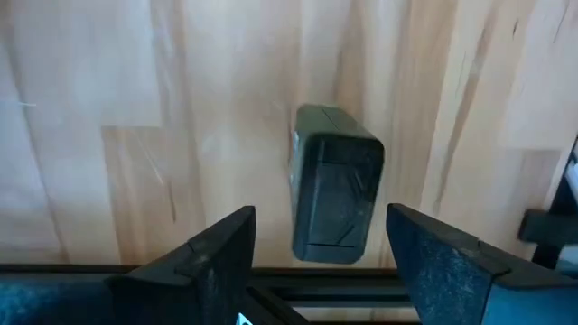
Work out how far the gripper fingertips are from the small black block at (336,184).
around 14 millimetres

